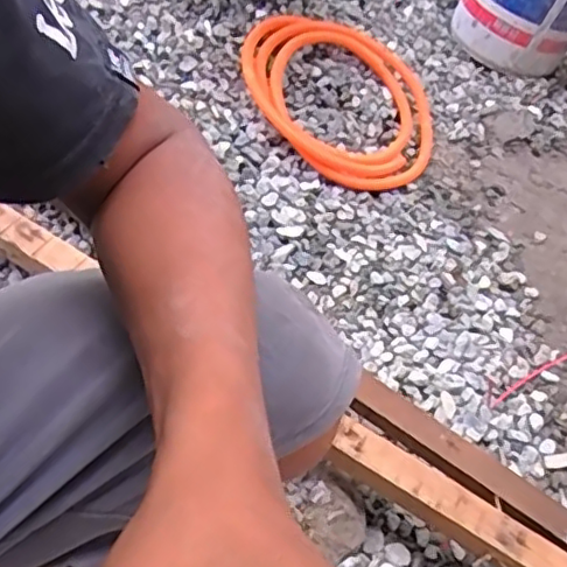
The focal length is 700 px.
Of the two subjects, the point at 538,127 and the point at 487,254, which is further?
the point at 538,127

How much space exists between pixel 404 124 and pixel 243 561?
127.1cm

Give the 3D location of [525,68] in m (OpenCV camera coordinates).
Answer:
(0.519, -0.462, 1.485)

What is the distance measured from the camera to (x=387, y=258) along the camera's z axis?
1130 millimetres

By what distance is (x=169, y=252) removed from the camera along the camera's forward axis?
29.3 centimetres

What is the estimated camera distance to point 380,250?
3.749ft

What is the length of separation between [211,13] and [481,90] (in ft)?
2.018

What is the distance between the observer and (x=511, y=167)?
1.377m

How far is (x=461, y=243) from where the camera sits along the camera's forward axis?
120.6 centimetres

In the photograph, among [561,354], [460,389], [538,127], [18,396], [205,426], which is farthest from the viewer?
[538,127]

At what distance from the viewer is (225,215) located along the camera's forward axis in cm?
32.2

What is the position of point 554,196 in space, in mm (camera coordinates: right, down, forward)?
(528, -169, 1351)

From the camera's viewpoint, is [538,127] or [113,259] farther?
[538,127]

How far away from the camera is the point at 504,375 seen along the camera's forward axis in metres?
1.007

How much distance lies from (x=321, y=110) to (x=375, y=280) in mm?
379

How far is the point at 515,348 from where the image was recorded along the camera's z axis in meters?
1.058

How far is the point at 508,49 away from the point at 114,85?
131.6 centimetres

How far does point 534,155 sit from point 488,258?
1.144 feet

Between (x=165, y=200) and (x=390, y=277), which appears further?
(x=390, y=277)

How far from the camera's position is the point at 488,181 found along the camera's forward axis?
1.344m

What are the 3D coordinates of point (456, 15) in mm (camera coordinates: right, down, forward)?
(382, -590, 1527)

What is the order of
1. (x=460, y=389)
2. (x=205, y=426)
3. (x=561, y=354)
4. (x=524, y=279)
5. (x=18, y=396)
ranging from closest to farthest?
1. (x=205, y=426)
2. (x=18, y=396)
3. (x=460, y=389)
4. (x=561, y=354)
5. (x=524, y=279)
